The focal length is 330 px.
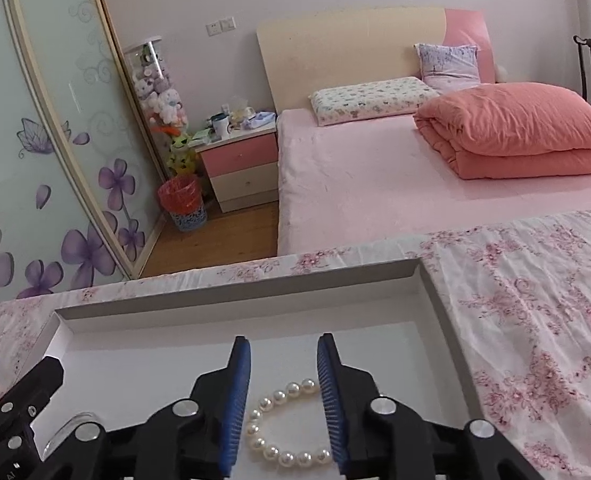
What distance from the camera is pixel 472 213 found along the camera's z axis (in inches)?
31.16

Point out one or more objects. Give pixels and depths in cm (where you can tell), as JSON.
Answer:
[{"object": "pearl bracelet", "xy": [285, 428]}, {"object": "floral cloth", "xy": [577, 343]}, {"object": "tray", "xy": [243, 311], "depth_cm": 23.4}]

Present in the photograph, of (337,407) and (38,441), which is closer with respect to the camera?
(337,407)

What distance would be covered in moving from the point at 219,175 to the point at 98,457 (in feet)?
6.125

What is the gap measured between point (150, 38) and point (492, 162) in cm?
184.1

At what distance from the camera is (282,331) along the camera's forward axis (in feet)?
0.725

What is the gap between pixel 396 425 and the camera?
2.61 inches

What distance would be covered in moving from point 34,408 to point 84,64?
1901 millimetres

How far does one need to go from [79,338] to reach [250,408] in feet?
0.631

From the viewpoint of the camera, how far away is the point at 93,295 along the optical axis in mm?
313

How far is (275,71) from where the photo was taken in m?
1.754

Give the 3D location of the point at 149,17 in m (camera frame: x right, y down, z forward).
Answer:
(-0.884, -1.411, 1.551)

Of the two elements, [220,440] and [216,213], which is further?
[216,213]

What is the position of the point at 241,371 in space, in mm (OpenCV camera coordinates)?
(-17, 41, 97)

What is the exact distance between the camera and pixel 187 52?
67.57 inches

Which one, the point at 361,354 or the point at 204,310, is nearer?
the point at 361,354

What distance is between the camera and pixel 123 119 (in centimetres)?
169.2

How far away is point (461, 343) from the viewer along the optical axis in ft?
0.492
